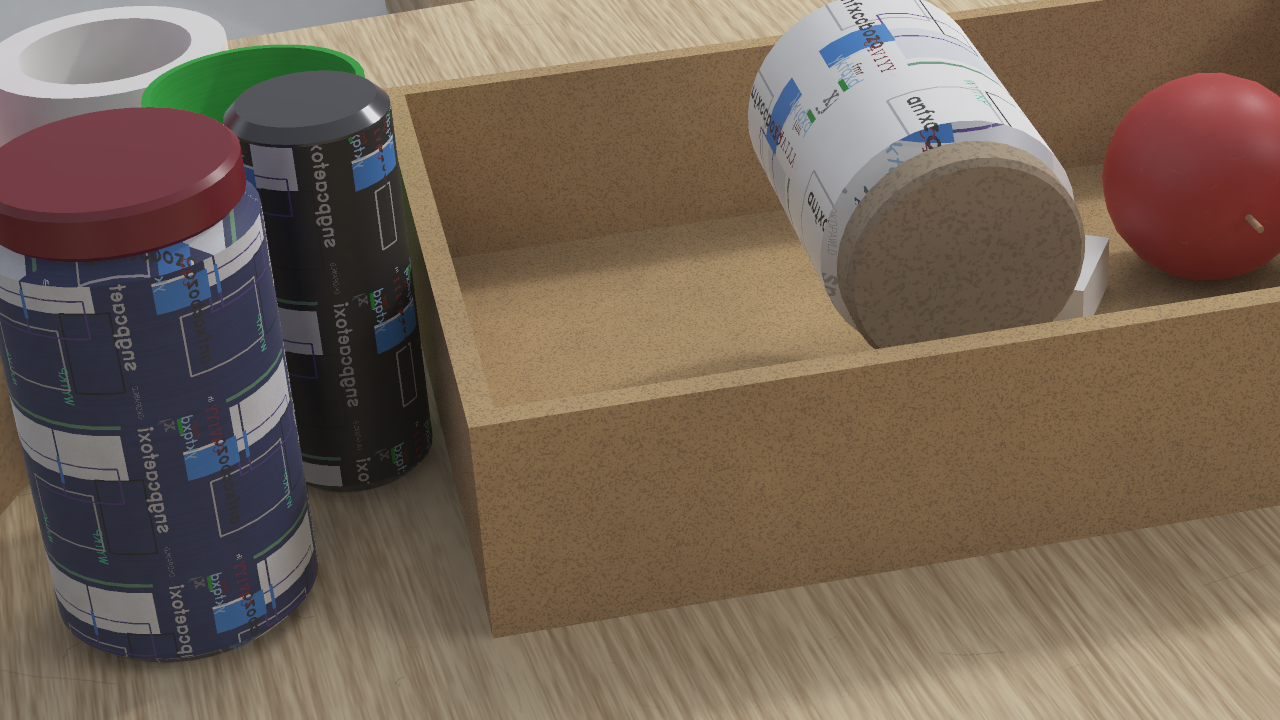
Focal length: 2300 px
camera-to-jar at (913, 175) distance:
70cm
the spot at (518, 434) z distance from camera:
67cm
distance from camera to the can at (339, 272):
73cm
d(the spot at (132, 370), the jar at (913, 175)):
24cm
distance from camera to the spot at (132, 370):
64cm
